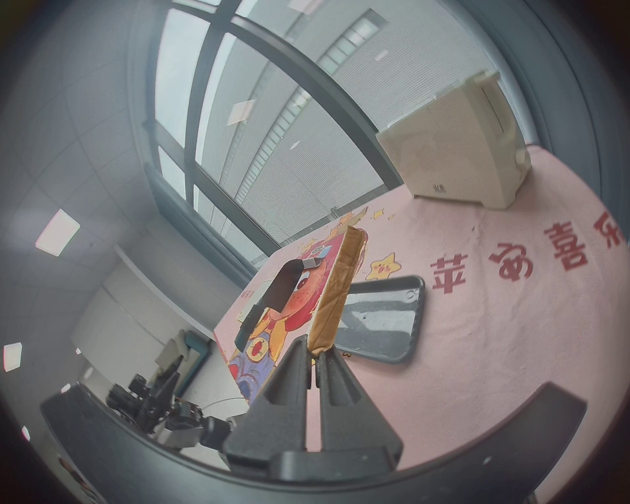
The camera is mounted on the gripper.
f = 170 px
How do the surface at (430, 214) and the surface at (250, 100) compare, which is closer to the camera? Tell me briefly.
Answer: The surface at (430, 214), by the look of it.
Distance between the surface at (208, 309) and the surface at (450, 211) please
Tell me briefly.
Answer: Roughly 4144 mm in a straight line.
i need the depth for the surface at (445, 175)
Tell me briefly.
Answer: Somewhere near 208 mm.
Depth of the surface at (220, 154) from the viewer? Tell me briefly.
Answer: Maybe 1163 mm.
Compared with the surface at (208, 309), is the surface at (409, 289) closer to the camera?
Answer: yes
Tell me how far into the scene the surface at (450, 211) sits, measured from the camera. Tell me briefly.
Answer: Around 220 mm.
